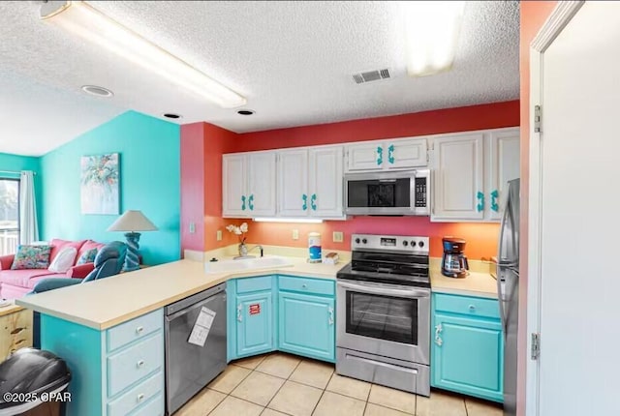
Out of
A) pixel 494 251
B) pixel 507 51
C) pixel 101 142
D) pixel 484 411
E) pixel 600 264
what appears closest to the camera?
pixel 600 264

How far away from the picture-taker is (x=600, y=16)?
73cm

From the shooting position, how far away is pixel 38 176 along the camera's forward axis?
192 inches

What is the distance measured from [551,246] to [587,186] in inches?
9.7

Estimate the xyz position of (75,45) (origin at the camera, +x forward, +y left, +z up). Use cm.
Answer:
(151, 132, 91)

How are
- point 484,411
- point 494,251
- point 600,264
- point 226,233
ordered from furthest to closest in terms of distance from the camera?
1. point 226,233
2. point 494,251
3. point 484,411
4. point 600,264

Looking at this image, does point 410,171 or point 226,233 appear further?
point 226,233

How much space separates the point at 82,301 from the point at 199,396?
1124 millimetres

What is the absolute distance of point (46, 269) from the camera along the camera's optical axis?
13.4 feet

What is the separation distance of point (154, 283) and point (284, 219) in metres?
1.32

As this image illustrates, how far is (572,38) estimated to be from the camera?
83cm

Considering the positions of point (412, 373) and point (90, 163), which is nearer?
point (412, 373)

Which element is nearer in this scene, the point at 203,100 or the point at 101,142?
the point at 203,100

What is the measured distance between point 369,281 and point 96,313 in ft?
6.06

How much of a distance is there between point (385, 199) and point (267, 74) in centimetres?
141

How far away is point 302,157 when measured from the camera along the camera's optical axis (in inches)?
109

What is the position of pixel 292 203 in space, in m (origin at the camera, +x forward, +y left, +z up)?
(2.83, 0.19, 0.05)

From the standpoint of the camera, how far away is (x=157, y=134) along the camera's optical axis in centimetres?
336

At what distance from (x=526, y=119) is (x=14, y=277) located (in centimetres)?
585

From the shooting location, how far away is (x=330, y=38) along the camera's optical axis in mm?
1449

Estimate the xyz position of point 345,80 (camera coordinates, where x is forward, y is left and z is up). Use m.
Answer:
(1.97, -0.26, 0.94)

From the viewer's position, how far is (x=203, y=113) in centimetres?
267

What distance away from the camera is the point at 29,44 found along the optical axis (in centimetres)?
151
